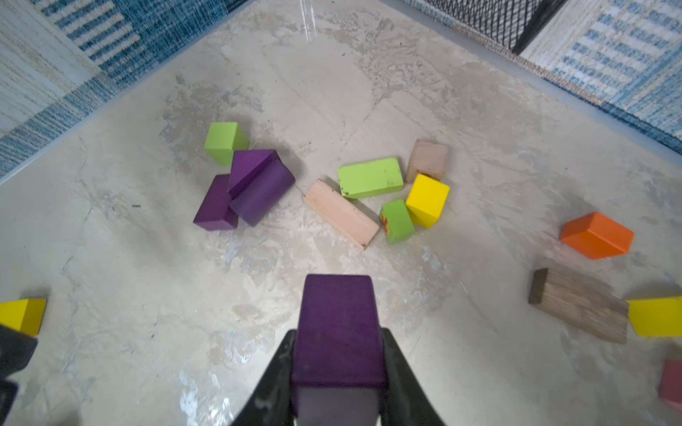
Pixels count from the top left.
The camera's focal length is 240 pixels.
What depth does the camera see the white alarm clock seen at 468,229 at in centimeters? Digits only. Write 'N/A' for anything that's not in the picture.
N/A

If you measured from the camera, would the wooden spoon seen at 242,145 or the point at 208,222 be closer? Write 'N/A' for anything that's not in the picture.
N/A

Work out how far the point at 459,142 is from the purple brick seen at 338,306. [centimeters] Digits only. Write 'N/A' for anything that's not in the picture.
23.3

